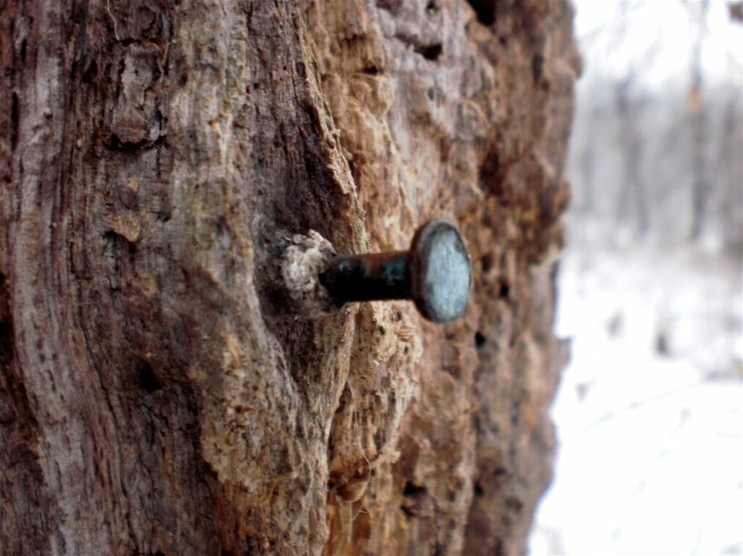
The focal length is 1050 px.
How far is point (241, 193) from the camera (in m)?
0.108
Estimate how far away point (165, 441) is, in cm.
11.5
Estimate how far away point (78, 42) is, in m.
0.115
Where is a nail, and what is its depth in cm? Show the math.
Pixel: (408, 273)
Endpoints: (320, 282), (470, 269)
Span in the image = sqrt((470 - 320)**2 + (282 - 269)**2) = 151 px
True span ~ 1.5 cm
Depth = focal length * true span / span in the image = 1050 * 1.5 / 151 = 10.4 cm
